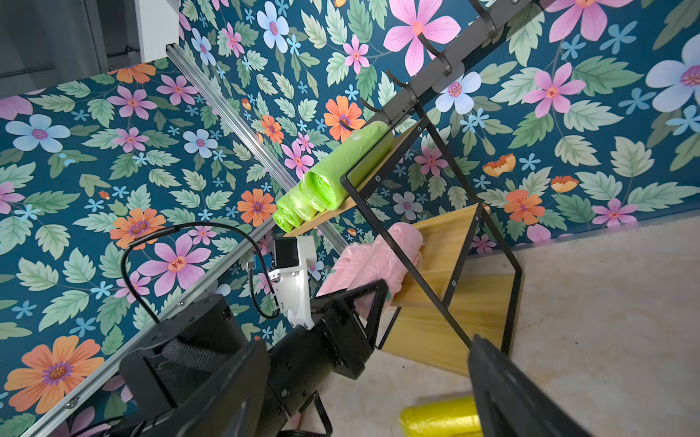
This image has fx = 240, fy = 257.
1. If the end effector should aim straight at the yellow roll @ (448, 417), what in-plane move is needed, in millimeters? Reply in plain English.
You'd go 116 mm right and 294 mm down.
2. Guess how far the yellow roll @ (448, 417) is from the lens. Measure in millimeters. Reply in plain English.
333 mm from the camera.
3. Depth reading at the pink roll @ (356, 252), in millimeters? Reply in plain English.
Its depth is about 512 mm.
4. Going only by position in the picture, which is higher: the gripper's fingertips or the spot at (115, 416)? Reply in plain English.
In the picture, the gripper's fingertips appear higher than the spot at (115, 416).
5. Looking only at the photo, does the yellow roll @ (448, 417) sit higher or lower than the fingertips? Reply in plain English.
In the photo, the yellow roll @ (448, 417) appears lower than the fingertips.
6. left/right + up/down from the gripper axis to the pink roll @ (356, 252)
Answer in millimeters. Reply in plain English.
Shift 14 mm left and 210 mm down.
